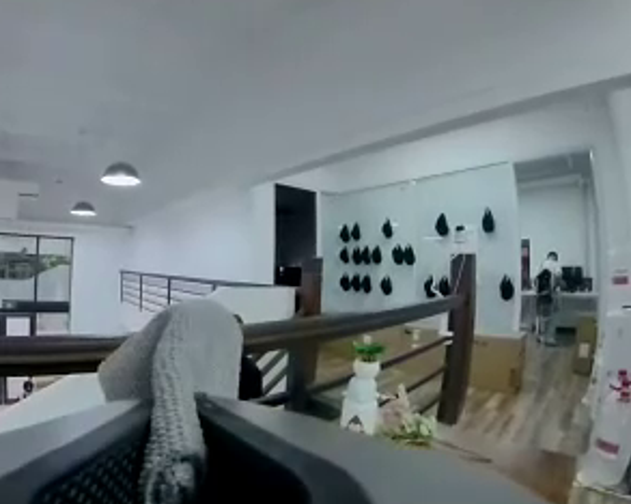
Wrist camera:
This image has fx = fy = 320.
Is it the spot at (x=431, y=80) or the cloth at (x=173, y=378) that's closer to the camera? the cloth at (x=173, y=378)
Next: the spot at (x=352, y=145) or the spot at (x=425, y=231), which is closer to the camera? the spot at (x=352, y=145)
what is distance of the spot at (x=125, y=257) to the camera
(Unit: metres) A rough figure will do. 5.7 m
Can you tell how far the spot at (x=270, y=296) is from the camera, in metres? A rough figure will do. 3.1 m
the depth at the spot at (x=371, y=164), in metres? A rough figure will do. 4.6 m
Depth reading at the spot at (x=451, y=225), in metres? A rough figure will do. 4.4 m
